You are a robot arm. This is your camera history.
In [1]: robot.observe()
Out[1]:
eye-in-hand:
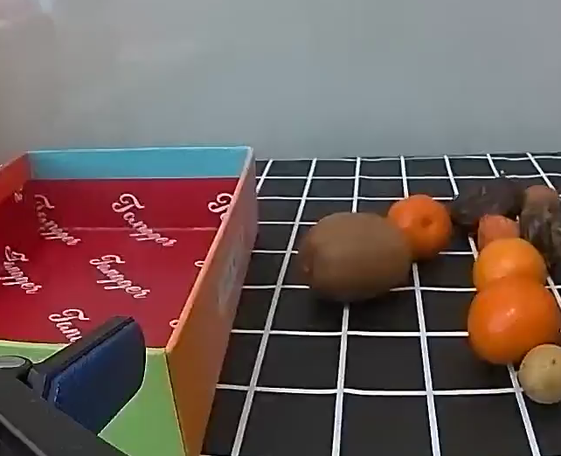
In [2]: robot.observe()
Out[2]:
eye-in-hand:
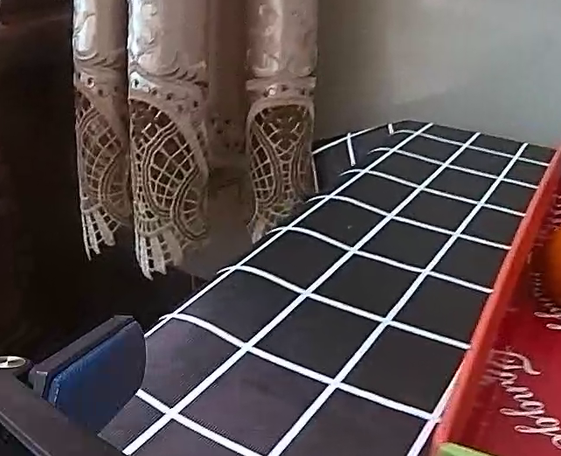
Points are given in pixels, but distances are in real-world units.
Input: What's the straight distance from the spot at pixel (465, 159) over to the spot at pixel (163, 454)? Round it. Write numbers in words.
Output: thirty-two centimetres
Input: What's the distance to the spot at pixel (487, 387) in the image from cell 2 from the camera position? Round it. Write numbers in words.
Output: twenty-two centimetres
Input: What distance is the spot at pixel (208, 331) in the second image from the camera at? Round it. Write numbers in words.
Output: twenty-six centimetres
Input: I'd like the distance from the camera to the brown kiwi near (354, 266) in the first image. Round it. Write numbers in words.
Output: thirty-three centimetres
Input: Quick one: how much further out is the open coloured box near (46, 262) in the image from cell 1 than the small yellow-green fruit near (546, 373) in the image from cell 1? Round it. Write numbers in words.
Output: sixteen centimetres
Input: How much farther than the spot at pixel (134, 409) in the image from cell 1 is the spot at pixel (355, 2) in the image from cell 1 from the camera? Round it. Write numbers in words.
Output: thirty-five centimetres
